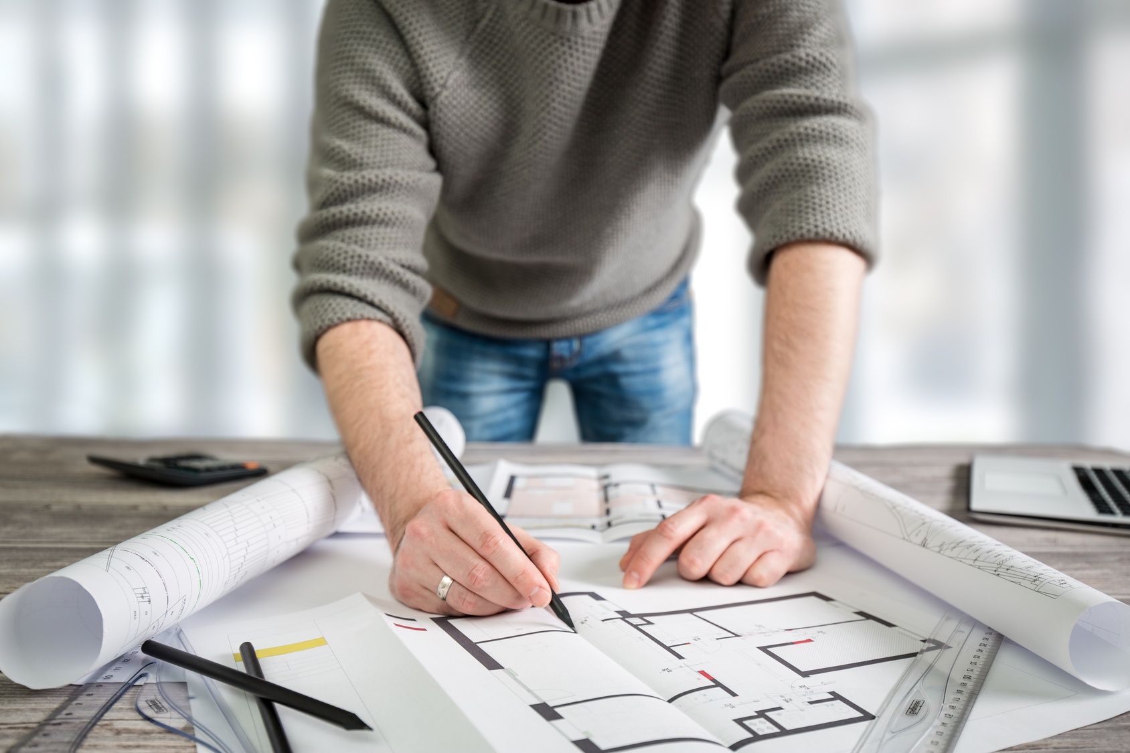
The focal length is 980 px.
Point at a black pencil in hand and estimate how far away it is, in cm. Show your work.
Pixel: (486, 503)
Endpoints: (418, 413), (574, 630)
Span in the image = √((574 − 418)² + (630 − 413)²) = 267 px
True span ≈ 17.9 cm
Distance from the camera = focal length × true span / span in the image = 980 × 17.9 / 267 = 65.7 cm
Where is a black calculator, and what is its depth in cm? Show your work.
Pixel: (183, 468)
Endpoints: (86, 457), (264, 472)
Span in the image = √((264 − 86)² + (472 − 457)²) = 179 px
True span ≈ 16.5 cm
Distance from the camera = focal length × true span / span in the image = 980 × 16.5 / 179 = 90.3 cm
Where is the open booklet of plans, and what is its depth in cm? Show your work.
Pixel: (598, 496)
Endpoints: (492, 501), (736, 492)
Span in the image = √((736 − 492)² + (501 − 492)²) = 244 px
True span ≈ 21.4 cm
Distance from the camera = focal length × true span / span in the image = 980 × 21.4 / 244 = 86.0 cm
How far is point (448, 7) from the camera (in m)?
0.941
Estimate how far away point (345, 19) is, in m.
0.925
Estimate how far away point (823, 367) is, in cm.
83.5
